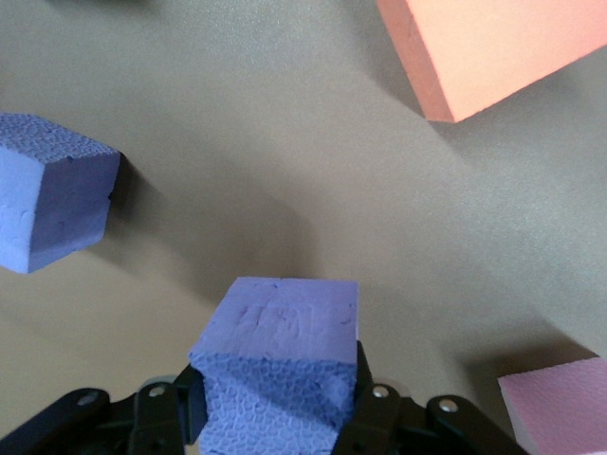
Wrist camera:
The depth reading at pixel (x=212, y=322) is 14.4 cm.
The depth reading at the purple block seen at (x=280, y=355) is 12.4 cm.
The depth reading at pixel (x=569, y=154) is 18.5 cm.
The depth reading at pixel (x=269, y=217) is 21.5 cm.
